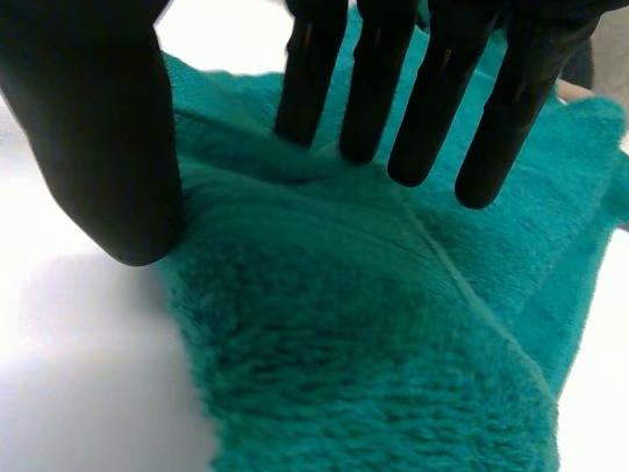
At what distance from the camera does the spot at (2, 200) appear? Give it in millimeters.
~168 millimeters
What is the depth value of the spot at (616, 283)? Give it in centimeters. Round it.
~26 centimeters
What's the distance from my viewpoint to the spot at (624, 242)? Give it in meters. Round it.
~0.30 meters
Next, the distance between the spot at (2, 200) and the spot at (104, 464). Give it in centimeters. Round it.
~11 centimeters
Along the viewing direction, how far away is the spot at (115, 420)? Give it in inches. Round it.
~5 inches
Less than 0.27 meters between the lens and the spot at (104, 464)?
Yep
